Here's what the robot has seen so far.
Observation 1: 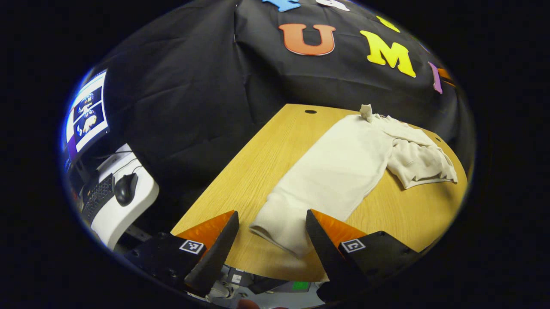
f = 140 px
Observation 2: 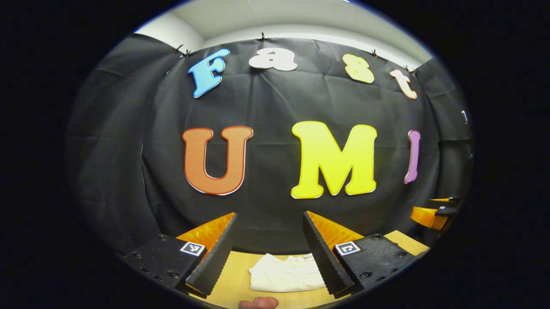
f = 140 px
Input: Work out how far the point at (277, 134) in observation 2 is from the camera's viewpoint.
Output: 18.2 in
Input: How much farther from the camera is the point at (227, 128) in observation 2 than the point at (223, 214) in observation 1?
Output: 13.5 in
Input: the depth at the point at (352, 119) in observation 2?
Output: 17.9 in
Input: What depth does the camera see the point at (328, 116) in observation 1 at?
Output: 18.8 in
